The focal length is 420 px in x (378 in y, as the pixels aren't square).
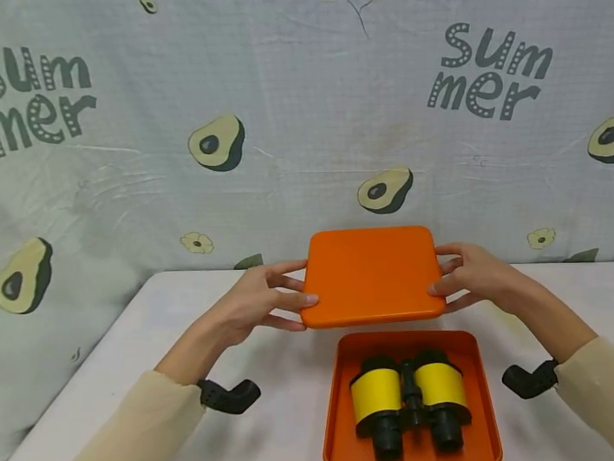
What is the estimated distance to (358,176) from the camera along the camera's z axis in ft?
2.184

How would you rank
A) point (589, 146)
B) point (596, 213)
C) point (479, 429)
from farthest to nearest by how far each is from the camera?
point (596, 213), point (589, 146), point (479, 429)

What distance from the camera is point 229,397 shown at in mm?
456

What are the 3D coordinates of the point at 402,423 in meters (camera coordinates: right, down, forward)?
(0.105, 0.236, 0.457)

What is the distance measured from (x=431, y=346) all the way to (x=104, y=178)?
54.3 centimetres

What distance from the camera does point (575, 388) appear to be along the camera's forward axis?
0.351 metres

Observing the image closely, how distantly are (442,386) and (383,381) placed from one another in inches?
2.76

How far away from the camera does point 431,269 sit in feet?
1.788

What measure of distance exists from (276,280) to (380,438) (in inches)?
9.28

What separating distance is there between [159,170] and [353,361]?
17.02 inches

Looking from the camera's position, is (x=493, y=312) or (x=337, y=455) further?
(x=493, y=312)

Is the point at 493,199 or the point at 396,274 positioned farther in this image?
the point at 493,199

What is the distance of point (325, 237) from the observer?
2.016ft

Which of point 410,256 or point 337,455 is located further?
point 410,256

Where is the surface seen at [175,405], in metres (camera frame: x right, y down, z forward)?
(-0.118, 0.178, 0.425)

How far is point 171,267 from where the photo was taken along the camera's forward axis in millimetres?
809

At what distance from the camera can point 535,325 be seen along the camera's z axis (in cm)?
39.7

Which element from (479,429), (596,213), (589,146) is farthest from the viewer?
(596,213)

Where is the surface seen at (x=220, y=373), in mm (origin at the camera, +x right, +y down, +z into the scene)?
(-110, 209, 595)

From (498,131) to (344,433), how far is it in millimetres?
488

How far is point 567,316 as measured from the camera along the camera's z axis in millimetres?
373

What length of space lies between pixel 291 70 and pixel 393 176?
229 millimetres

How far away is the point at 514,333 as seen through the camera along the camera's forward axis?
0.570m
